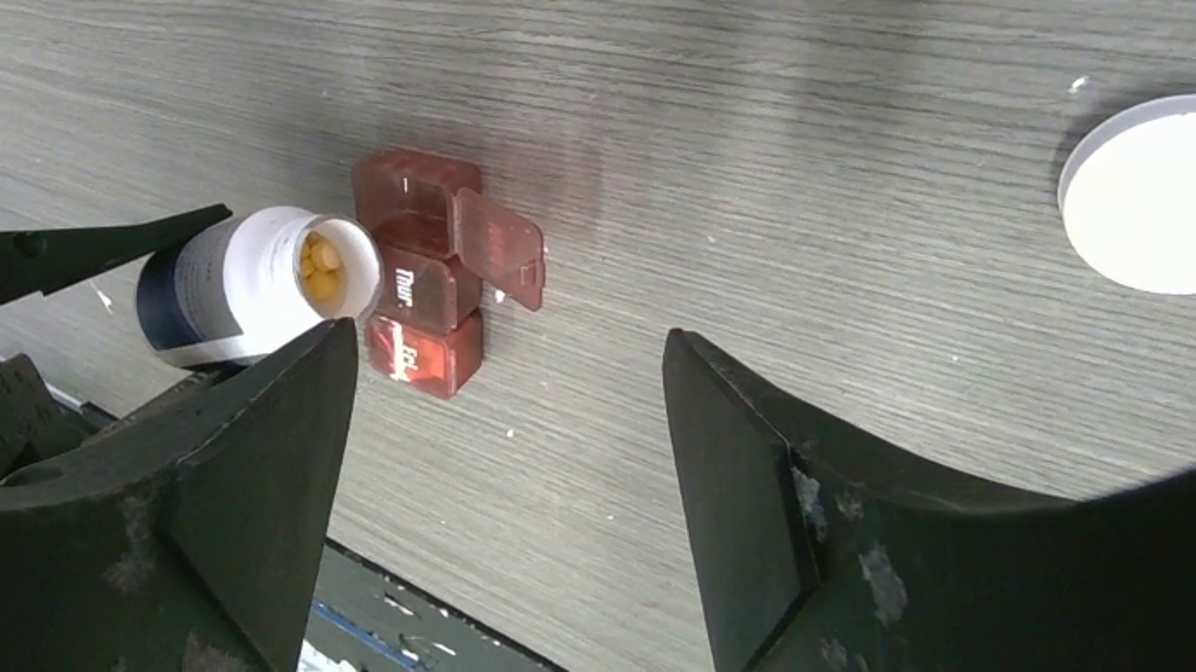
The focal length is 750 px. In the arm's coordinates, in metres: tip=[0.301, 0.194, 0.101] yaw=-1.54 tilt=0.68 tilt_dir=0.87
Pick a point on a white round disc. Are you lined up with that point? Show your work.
White round disc: pixel (1153, 182)
Going straight down, the gripper lands at: (666, 204)
Error right in the picture ≈ 0.105 m
Error up in the picture ≈ 0.031 m
Picture right, in the arm's axes = (cos(yaw), sin(yaw)) = (cos(-1.54), sin(-1.54)) = (0.031, -1.000)
Picture up, in the arm's axes = (-sin(yaw), cos(yaw)) = (1.000, 0.031)
Move = error right · picture right + error up · picture up = 0.105 · (0.031, -1.000) + 0.031 · (1.000, 0.031) = (0.034, -0.104) m
Goal = tip + move = (0.301, 0.194) + (0.034, -0.104) = (0.335, 0.090) m
Length of the move = √(0.034² + (-0.104)²) = 0.109 m
Lined up (within 0.02 m)? 0.109 ≥ 0.02, so no
